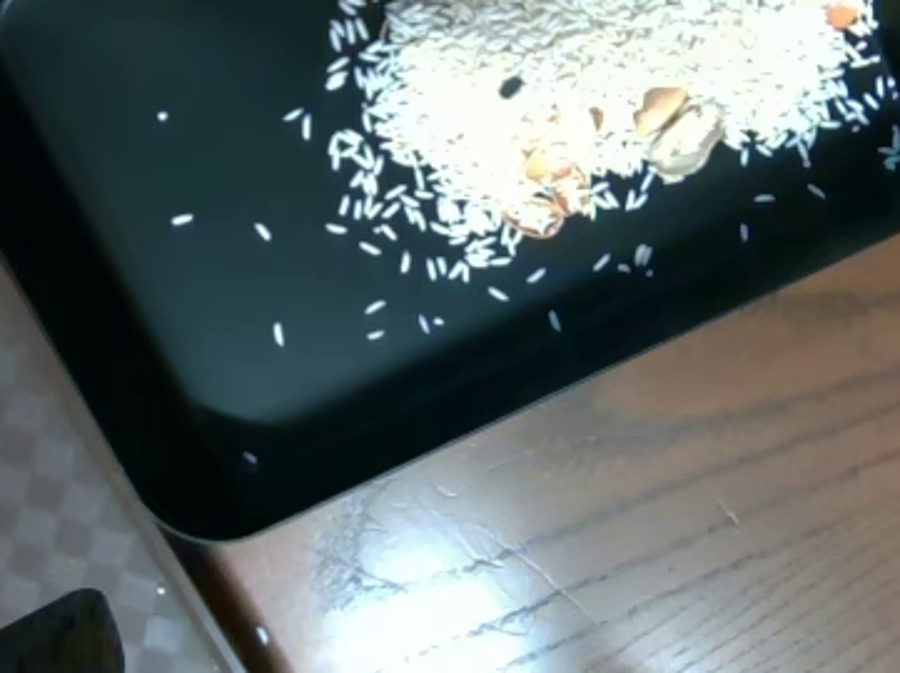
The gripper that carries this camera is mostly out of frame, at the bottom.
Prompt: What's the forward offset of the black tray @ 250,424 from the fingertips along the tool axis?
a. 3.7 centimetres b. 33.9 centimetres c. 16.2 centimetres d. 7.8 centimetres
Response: c

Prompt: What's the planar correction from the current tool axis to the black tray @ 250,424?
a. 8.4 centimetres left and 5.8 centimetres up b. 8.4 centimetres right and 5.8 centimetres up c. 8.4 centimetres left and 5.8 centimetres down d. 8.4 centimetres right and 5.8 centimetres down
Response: c

